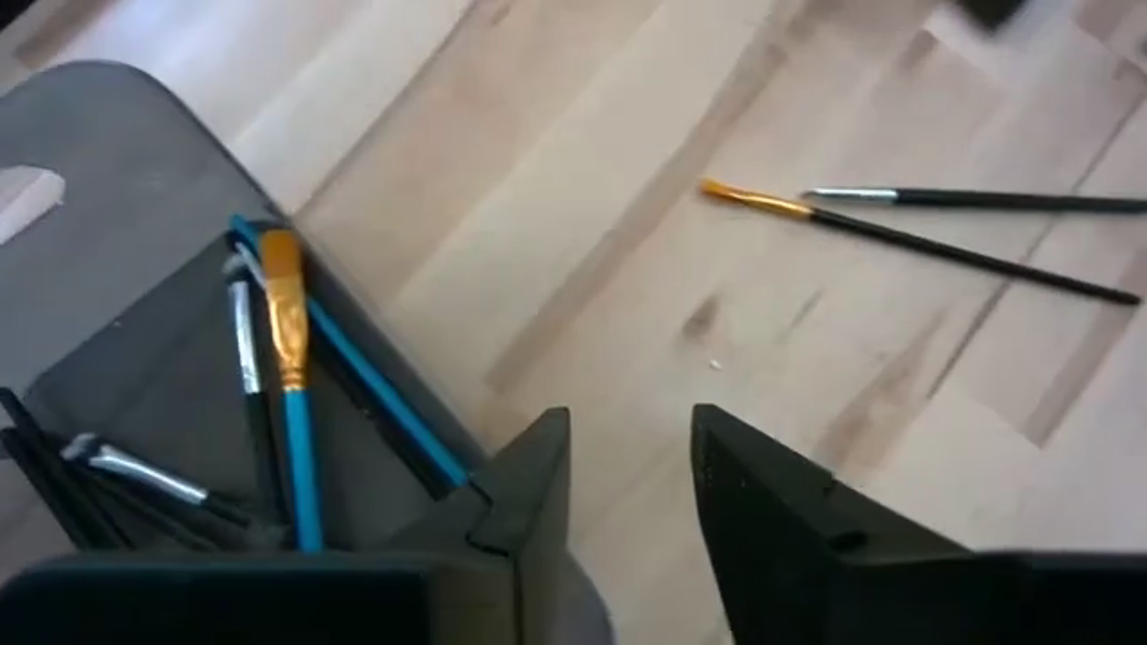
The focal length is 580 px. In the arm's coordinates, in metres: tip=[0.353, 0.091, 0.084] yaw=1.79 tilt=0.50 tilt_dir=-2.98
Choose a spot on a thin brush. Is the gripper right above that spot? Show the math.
Thin brush: pixel (280, 251)
Where the gripper would land: (599, 423)
Gap right in the image ≈ -0.112 m
Gap up in the image ≈ 0.060 m
Image right, in the arm's axes = (cos(yaw), sin(yaw)) = (cos(1.79), sin(1.79)) = (-0.217, 0.976)
Image up, in the arm's axes = (-sin(yaw), cos(yaw)) = (-0.976, -0.217)
Move = gap right × image right + gap up × image up = -0.112 × (-0.217, 0.976) + 0.060 × (-0.976, -0.217) = (-0.034, -0.122) m
New position = tip + move = (0.353, 0.091) + (-0.034, -0.122) = (0.319, -0.031) m
Length of the move = √((-0.034)² + (-0.122)²) = 0.127 m
Lined up (within 0.02 m)? 0.127 ≥ 0.02, so no
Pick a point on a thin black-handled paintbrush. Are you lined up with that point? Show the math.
Thin black-handled paintbrush: pixel (766, 203)
Where the gripper would land: (599, 423)
Gap right in the image ≈ 0.063 m
Gap up in the image ≈ 0.082 m
Image right, in the arm's axes = (cos(yaw), sin(yaw)) = (cos(1.79), sin(1.79)) = (-0.217, 0.976)
Image up, in the arm's axes = (-sin(yaw), cos(yaw)) = (-0.976, -0.217)
Move = gap right × image right + gap up × image up = 0.063 × (-0.217, 0.976) + 0.082 × (-0.976, -0.217) = (-0.094, 0.044) m
New position = tip + move = (0.353, 0.091) + (-0.094, 0.044) = (0.259, 0.135) m
Length of the move = √((-0.094)² + 0.044²) = 0.104 m
Lined up (within 0.02 m)? 0.104 ≥ 0.02, so no
